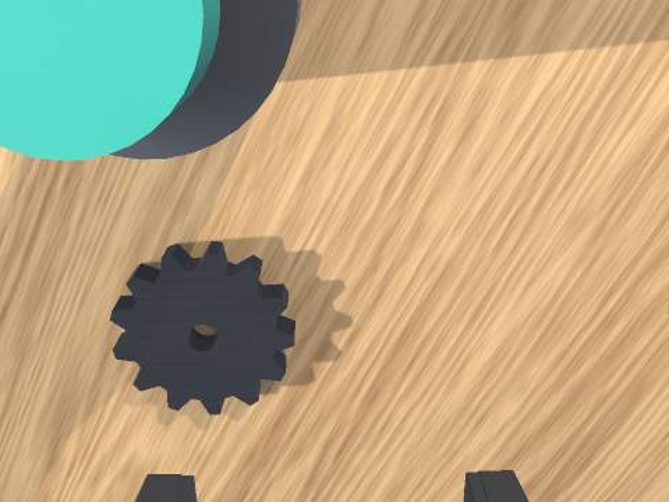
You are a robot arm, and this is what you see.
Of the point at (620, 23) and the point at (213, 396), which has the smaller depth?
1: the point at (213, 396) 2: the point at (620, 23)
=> 2
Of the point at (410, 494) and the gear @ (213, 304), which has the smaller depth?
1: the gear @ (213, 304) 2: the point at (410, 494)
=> 1
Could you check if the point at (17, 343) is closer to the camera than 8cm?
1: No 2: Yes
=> 1
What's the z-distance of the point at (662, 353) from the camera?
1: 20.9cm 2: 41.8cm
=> 1
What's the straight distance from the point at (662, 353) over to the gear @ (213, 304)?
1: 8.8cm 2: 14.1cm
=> 2
